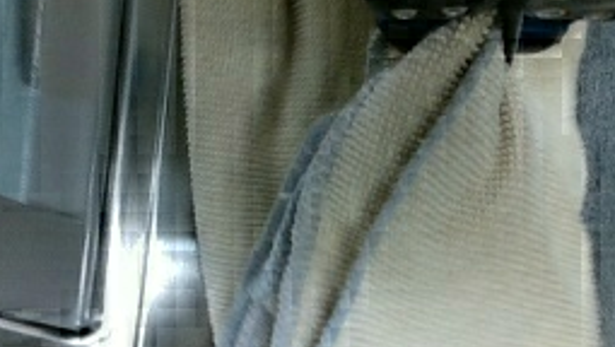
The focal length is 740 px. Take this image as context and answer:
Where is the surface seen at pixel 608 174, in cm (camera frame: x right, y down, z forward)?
(15.6, 0.1, 38.4)

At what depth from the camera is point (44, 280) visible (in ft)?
0.635

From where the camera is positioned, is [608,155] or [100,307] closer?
[100,307]

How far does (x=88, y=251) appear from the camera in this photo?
201mm

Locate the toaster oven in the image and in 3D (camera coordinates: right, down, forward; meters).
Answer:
(8,128), at (-0.081, -0.012, 0.204)

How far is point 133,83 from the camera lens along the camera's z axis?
206 mm

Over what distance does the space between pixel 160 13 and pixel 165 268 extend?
7.1 centimetres

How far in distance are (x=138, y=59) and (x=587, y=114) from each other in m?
0.280

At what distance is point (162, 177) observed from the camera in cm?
21.0

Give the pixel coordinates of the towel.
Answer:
[418, 285]

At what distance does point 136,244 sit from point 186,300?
0.075 feet

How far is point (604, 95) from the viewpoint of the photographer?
0.399 metres

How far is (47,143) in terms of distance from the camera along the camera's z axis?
0.681 feet

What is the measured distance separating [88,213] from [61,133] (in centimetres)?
2.4

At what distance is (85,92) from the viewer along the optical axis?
20.6 cm

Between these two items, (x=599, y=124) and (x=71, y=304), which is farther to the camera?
(x=599, y=124)

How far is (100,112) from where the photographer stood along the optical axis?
20.4 cm

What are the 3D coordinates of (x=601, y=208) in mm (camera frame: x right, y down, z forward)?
(152, 18, 383)
